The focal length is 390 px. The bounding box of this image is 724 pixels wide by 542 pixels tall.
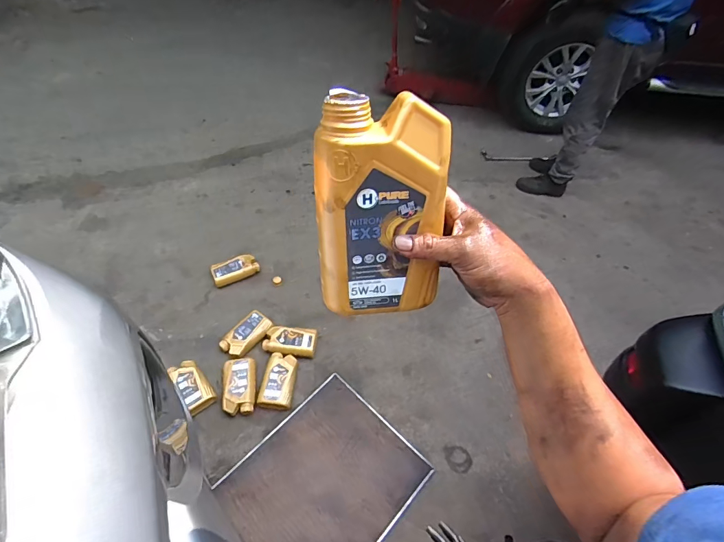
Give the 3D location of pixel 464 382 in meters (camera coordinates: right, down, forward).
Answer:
(0.432, 0.470, 1.621)

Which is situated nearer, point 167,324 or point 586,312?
point 167,324

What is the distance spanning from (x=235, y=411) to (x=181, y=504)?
93.3cm

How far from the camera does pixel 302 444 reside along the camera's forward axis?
1391 millimetres

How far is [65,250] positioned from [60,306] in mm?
1944

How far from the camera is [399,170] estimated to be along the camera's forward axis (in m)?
0.31

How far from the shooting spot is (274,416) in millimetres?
1447

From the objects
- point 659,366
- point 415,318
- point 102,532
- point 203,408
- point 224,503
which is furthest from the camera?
point 415,318

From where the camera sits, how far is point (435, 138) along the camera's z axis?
31.0 centimetres

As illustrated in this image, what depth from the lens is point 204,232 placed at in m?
2.13

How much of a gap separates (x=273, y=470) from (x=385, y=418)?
444 mm

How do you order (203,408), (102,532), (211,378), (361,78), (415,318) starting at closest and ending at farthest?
(102,532) → (203,408) → (211,378) → (415,318) → (361,78)

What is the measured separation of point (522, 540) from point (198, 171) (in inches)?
98.54

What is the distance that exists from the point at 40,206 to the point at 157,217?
0.66 m

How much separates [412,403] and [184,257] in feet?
4.32

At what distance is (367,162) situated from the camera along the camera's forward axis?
305mm

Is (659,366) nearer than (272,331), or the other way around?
(659,366)

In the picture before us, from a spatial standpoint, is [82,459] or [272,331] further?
[272,331]

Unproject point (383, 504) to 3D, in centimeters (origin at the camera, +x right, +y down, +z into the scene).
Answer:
(7.3, 79.3, 130.5)

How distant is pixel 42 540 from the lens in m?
0.32

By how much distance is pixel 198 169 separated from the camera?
2463 mm

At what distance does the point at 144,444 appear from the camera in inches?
17.63

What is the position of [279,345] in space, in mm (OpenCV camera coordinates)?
(-341, 307, 1585)
